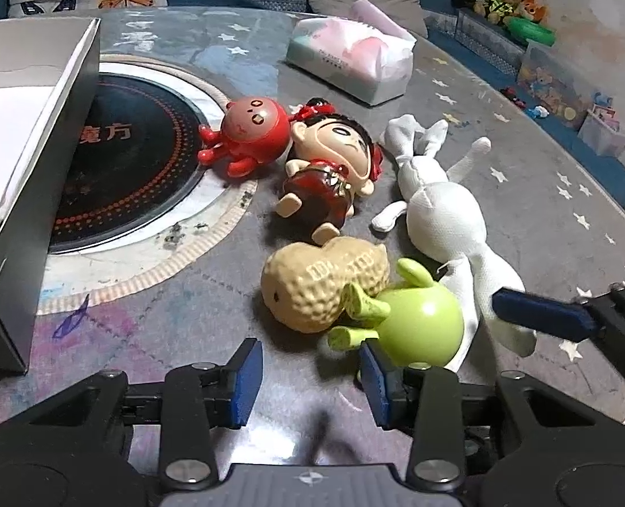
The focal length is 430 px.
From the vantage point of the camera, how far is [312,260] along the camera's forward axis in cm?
19.9

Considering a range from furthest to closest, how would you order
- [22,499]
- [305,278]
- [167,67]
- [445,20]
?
[445,20], [167,67], [305,278], [22,499]

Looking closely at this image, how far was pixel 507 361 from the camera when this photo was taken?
0.242m

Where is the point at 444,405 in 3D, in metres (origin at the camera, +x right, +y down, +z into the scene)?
(0.028, 0.032, 0.083)

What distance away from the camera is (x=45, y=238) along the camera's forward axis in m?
0.204

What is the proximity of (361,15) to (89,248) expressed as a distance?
0.402 meters

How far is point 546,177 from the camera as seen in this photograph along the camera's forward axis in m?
0.446

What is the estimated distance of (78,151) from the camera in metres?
0.280

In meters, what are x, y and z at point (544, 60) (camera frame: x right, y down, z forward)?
(1.087, -0.900, 1.633)

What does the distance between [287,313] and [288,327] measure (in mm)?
27

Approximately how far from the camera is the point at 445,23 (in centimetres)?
209.5

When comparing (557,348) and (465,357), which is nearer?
(465,357)

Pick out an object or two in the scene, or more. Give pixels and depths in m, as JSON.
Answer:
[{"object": "green round toy", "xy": [414, 330], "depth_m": 0.190}, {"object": "tissue pack", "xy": [351, 55], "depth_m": 0.407}, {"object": "round black hotplate", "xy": [127, 164], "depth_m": 0.283}, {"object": "white plush rabbit", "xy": [448, 216], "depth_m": 0.257}, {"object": "red octopus", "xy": [253, 130], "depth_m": 0.271}, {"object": "tan peanut", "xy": [322, 285], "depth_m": 0.193}]

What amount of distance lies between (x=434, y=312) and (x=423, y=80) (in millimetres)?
456

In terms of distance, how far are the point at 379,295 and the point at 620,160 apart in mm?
2079

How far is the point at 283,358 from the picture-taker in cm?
21.0

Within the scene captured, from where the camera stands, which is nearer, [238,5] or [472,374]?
[472,374]

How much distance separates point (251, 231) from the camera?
0.866ft
